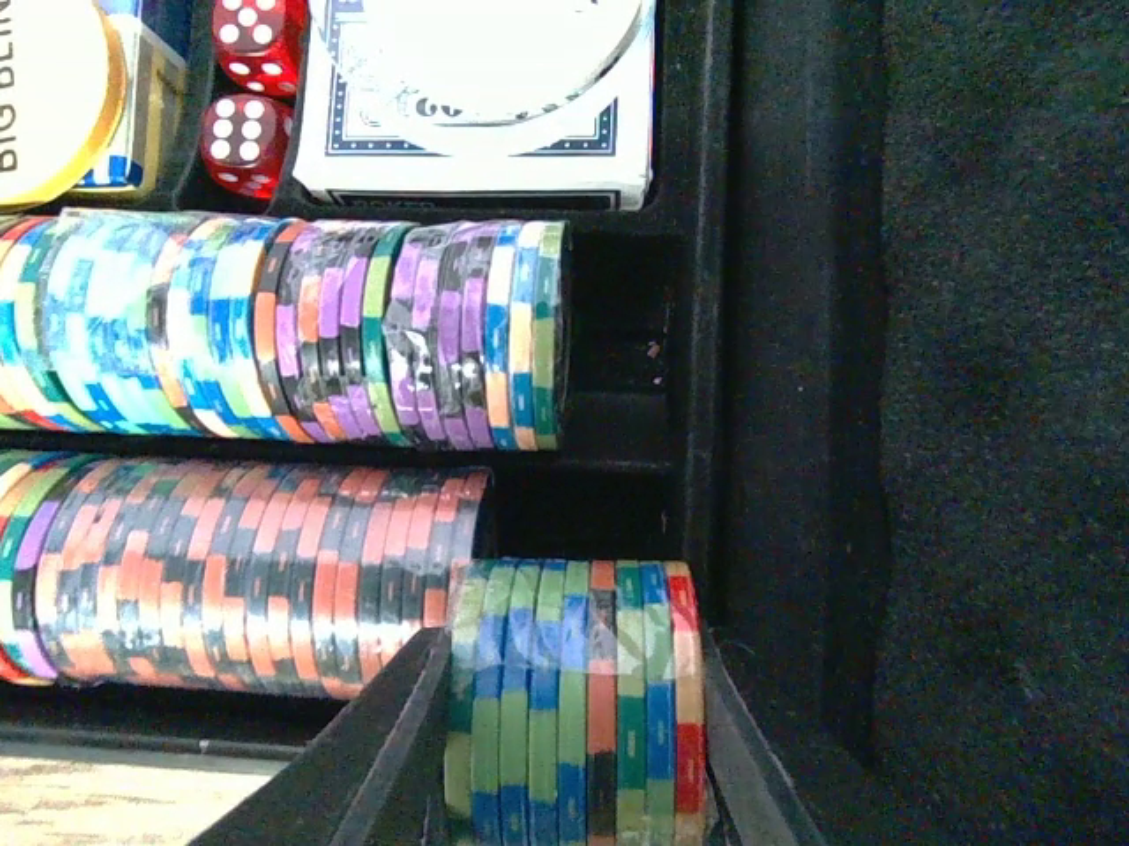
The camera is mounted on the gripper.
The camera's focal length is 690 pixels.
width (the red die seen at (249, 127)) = 1.7 cm
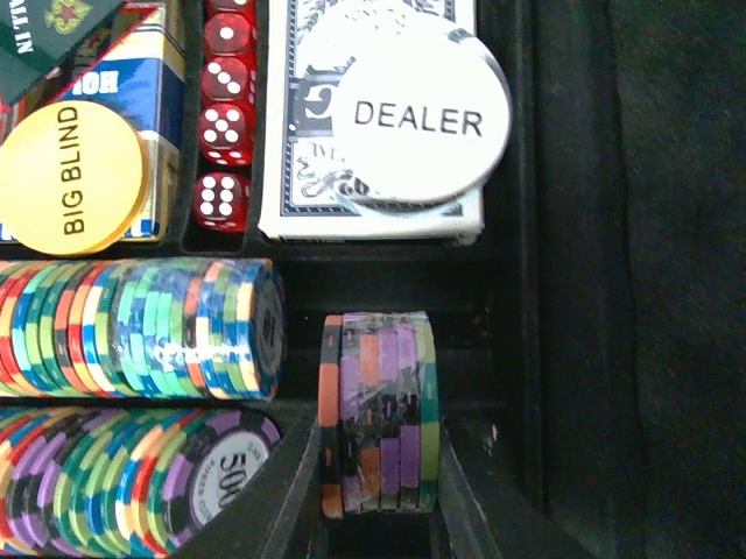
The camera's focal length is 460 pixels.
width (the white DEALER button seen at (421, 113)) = 4.8 cm
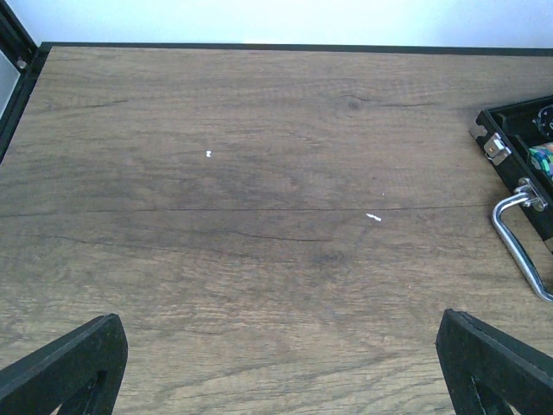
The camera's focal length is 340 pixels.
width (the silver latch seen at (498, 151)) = 2.3 cm
